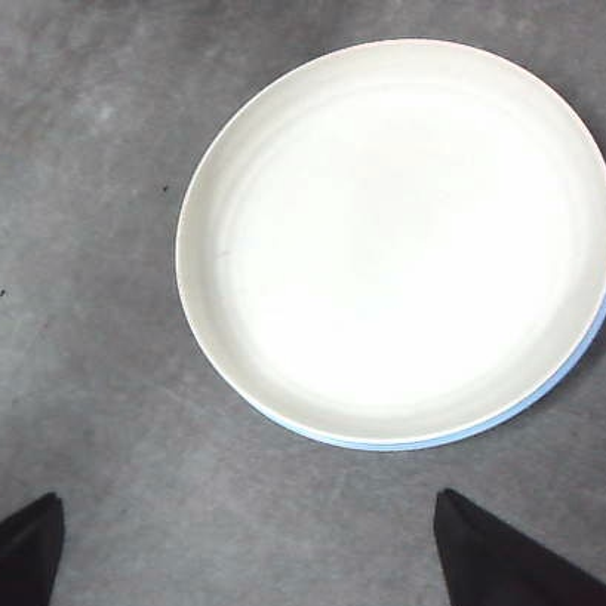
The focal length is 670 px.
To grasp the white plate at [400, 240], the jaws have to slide right.
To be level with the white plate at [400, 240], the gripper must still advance 0.234 metres.
